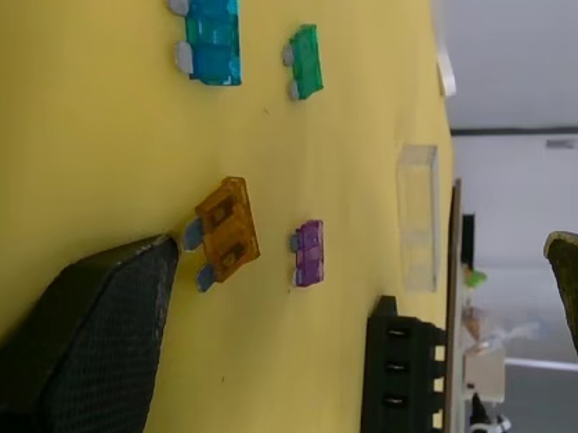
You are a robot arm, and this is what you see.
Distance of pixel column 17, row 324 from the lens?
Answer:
Its depth is about 2.6in.
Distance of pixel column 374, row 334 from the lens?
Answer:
Its depth is about 9.9in.
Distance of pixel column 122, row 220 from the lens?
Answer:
Its depth is about 3.4in.
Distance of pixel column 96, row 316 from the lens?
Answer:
Its depth is about 2.6in.
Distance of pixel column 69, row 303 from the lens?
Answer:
Its depth is about 2.6in.
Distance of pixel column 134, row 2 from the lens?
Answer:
Its depth is about 3.5in.
